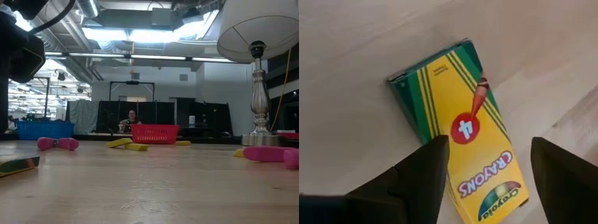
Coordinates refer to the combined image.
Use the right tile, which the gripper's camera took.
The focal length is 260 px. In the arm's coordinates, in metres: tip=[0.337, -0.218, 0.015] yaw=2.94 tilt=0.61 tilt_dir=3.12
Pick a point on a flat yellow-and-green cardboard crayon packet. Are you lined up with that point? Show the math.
Flat yellow-and-green cardboard crayon packet: pixel (462, 135)
Going straight down, the gripper lands at: (470, 138)
Gap right in the image ≈ -0.004 m
Gap up in the image ≈ 0.001 m
Image right, in the arm's axes = (cos(yaw), sin(yaw)) = (cos(2.94), sin(2.94)) = (-0.980, 0.200)
Image up, in the arm's axes = (-sin(yaw), cos(yaw)) = (-0.200, -0.980)
Move = gap right × image right + gap up × image up = -0.004 × (-0.980, 0.200) + 0.001 × (-0.200, -0.980) = (0.004, -0.002) m
New position = tip + move = (0.337, -0.218) + (0.004, -0.002) = (0.341, -0.220) m
Distance to move = √(0.004² + (-0.002)²) = 0.004 m
Lined up (within 0.02 m)? 0.004 < 0.02, so yes
